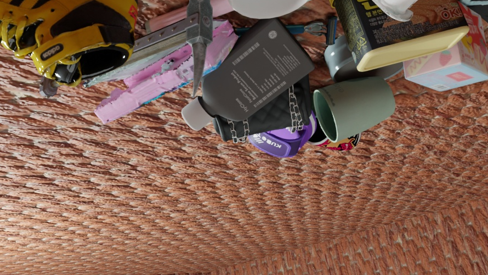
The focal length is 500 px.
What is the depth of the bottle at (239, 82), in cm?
64.2
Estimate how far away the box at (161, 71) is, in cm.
65.6
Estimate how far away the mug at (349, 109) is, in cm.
78.1
